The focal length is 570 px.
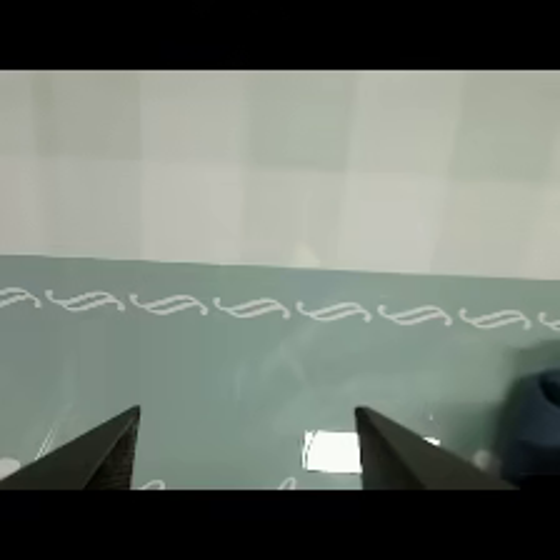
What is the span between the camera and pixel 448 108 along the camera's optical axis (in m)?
0.238

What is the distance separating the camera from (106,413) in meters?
0.288

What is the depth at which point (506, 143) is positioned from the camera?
0.244m

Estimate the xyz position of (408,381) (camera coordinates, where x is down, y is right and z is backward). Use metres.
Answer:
(0.035, 0.083, -0.286)

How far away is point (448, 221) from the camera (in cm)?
25.6

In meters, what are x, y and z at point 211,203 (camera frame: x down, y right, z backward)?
(-0.047, -0.014, -0.251)

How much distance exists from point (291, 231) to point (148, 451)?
0.445 feet

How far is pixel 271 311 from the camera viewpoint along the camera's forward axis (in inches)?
10.64

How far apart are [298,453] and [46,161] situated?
0.614 feet

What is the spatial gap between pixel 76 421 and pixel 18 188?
0.385 ft

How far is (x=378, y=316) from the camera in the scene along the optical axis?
273mm

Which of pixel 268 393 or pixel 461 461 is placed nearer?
pixel 461 461

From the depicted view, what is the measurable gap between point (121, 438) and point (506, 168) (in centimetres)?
19.6

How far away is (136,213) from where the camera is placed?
0.252 metres

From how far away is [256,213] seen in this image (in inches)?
9.95

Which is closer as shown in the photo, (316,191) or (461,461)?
(461,461)

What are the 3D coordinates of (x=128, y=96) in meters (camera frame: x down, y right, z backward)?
(-0.087, -0.046, -0.233)

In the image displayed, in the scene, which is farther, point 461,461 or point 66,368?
point 66,368

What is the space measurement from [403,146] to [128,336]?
15.0 centimetres

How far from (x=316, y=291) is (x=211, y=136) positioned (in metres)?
0.084

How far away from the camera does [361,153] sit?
244mm
